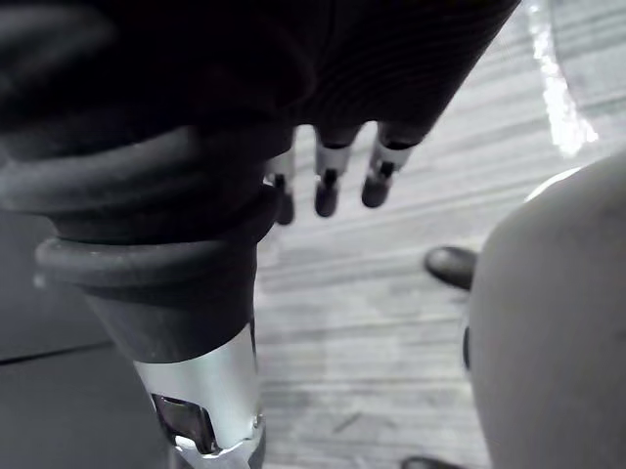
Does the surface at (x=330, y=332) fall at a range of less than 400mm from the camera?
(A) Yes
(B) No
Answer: B
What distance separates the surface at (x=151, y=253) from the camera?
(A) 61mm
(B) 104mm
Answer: A
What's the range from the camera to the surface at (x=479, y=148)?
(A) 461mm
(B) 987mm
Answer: A
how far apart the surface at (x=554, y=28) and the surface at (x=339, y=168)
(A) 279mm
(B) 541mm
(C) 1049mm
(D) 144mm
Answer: B
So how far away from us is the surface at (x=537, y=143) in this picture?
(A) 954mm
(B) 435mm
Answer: B
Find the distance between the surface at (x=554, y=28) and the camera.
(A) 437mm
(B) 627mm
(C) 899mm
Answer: A
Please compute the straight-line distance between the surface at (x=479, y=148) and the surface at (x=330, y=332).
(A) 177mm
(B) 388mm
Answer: B
